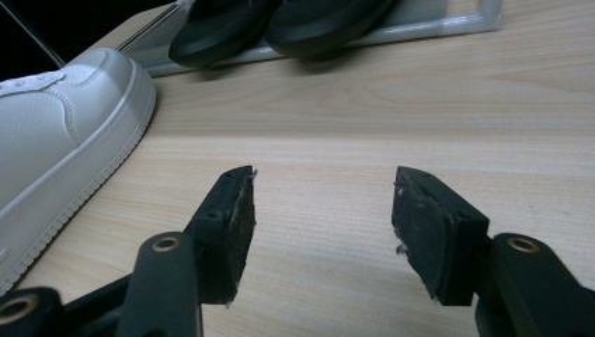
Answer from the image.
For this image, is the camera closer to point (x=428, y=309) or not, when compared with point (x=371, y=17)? Yes
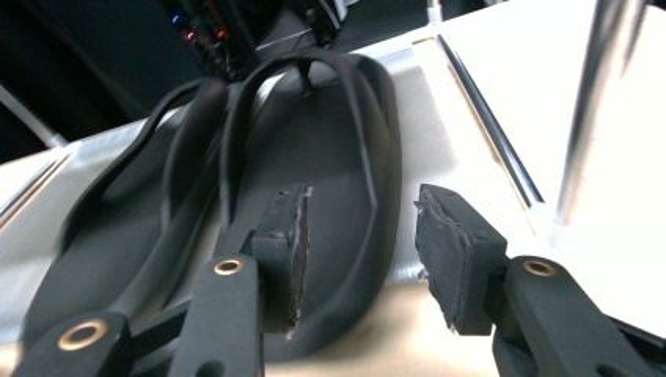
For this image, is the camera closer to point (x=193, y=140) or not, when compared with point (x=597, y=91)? No
